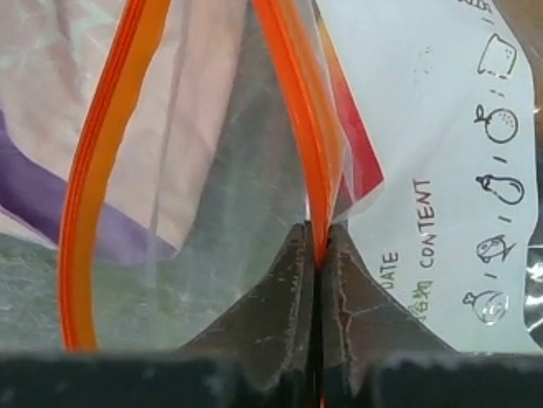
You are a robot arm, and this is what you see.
1. At what distance from the camera does the point at (12, 238) appear?
It's 0.265 m away.
2. What is the depth value of the zip-top bag at pixel (410, 91)?
That's 0.145 m.
3. Which is the more faraway one, the point at (17, 86) or the point at (354, 319)?
I think the point at (17, 86).
4. From where this photo was taken, how far away is the point at (61, 78)?
That's 0.255 m.
5. Say how far the point at (167, 88) is from the zip-top bag at pixel (410, 91).
~0.145 m
6. Give me the range from the camera to the point at (167, 88).
That's 0.267 m.
